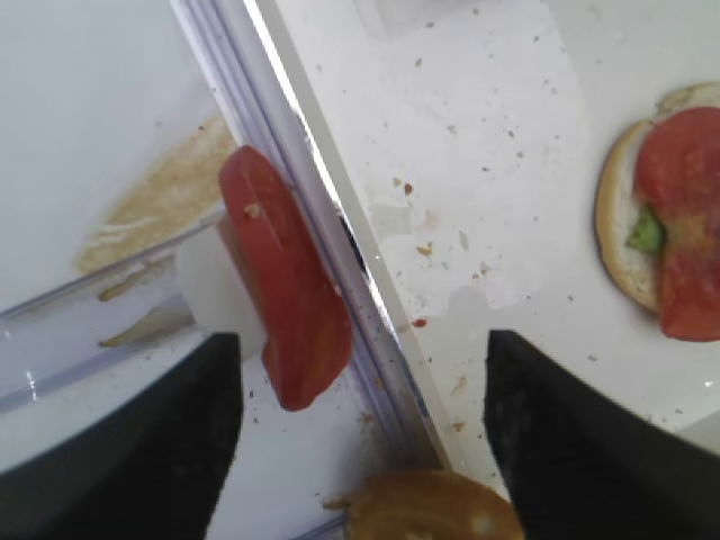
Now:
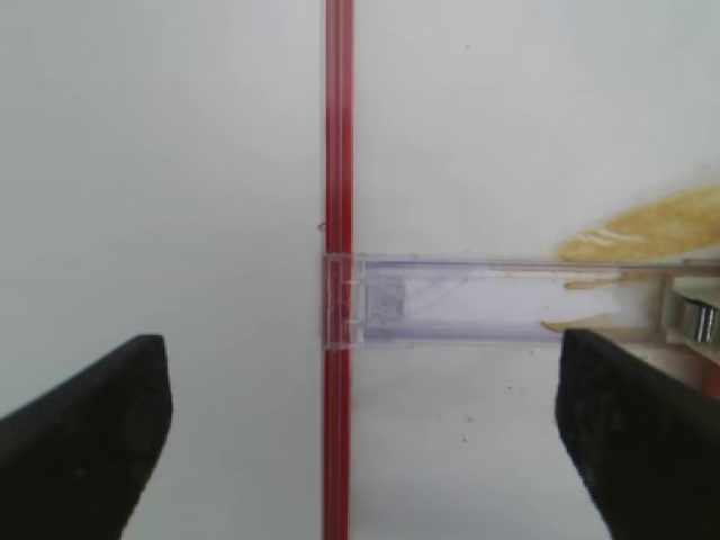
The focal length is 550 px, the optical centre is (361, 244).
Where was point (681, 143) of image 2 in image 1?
[130, 108]
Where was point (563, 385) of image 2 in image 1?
on the gripper
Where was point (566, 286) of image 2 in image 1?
[100, 298]
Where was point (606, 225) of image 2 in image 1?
[108, 220]
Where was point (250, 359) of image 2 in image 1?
out of view
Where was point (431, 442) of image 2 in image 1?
hidden
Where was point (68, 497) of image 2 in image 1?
on the gripper
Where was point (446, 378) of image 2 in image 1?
[39, 440]
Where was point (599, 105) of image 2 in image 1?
[20, 105]
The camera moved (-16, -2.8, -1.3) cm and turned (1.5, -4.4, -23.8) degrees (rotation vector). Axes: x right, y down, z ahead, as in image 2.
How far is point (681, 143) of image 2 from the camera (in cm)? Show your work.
Match in image 1: (130, 108)
Lens distortion: small
With the camera's turn undone = (130, 108) rotated by (-1.5, 4.4, 23.8) degrees = (247, 55)
Disparity in x = 247 - 681 = -434 px
Pixels from centre = 247 - 361 = -114 px
Depth = (focal length · move right - pixels from centre · move ahead) / disparity = (550 · (-16) - (-114) · (-1.3)) / (-434) = (-8800 - 148.2) / (-434) = -8948.2 / (-434) = 20.6 cm
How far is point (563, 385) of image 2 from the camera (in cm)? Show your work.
Match in image 1: it moves with the camera, so can't triangulate
Estimated depth ≈ 11.8 cm
